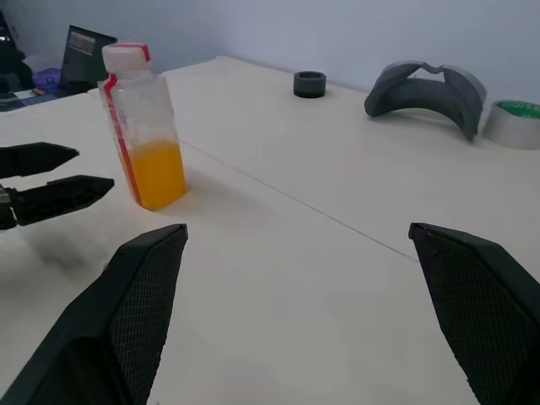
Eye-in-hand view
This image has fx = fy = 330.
Depth of the point at (64,84) from the viewer?
41 inches
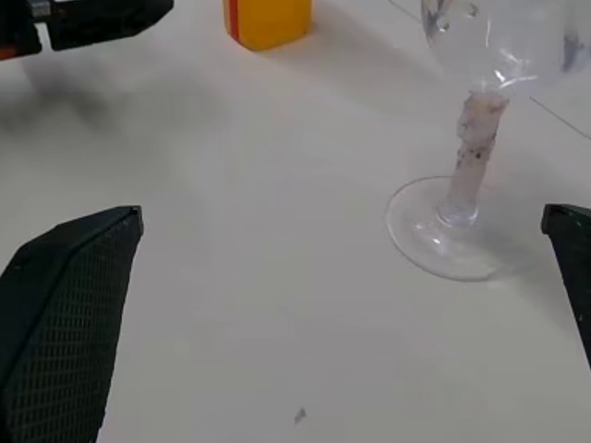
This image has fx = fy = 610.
Depth of the point at (559,196) from the viewer?
12 inches
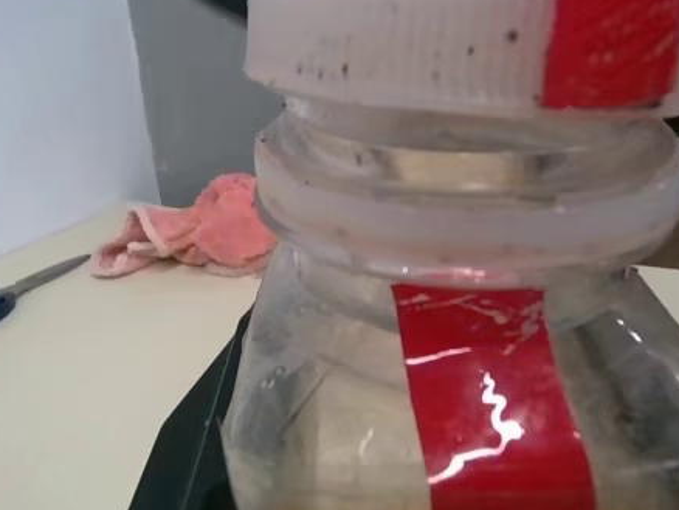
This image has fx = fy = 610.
Depth of the point at (216,368) from the viewer?
3 inches
